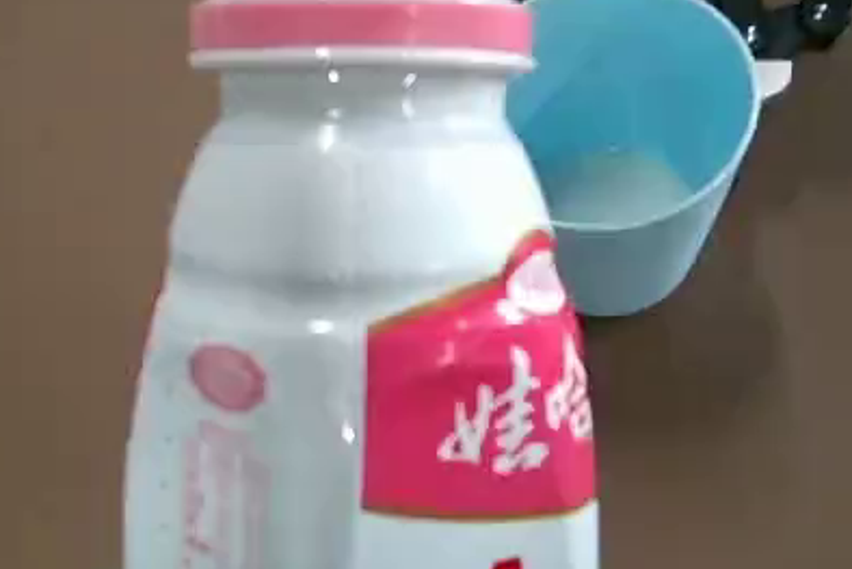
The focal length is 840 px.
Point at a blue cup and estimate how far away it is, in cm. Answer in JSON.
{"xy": [634, 111], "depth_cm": 26.1}
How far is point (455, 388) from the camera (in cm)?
8.4
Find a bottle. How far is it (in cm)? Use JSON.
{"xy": [362, 526], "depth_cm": 8.5}
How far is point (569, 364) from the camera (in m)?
0.092
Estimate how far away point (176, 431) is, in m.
0.093
